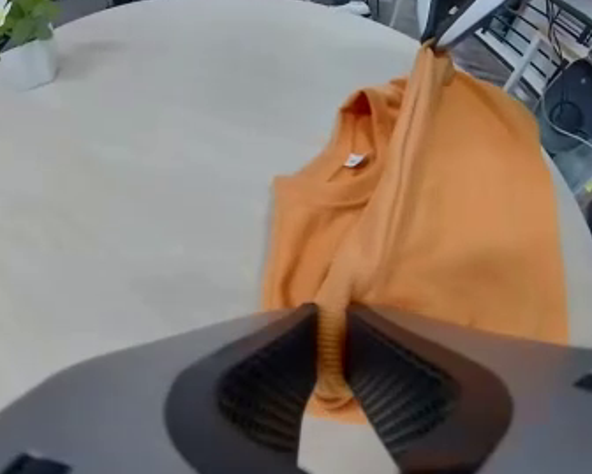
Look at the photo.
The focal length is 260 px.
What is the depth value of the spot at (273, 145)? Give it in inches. 9.8
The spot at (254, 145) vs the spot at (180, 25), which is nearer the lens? spot at (254, 145)
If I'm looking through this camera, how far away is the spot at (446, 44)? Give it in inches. 7.9
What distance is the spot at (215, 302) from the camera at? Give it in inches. 7.2
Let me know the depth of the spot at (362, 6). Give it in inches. 70.2
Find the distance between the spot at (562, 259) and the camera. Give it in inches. 8.2
